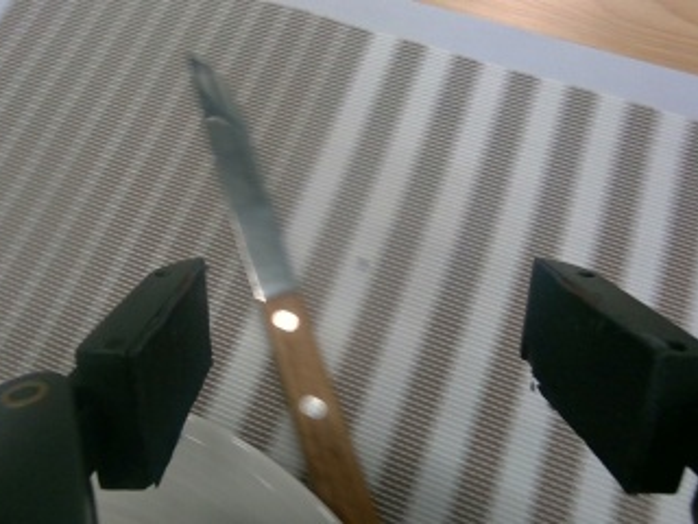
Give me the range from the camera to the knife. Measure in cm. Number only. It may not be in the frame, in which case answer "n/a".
16.0
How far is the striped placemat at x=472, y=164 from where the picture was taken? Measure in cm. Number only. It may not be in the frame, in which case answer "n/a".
17.6
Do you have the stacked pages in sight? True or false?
false
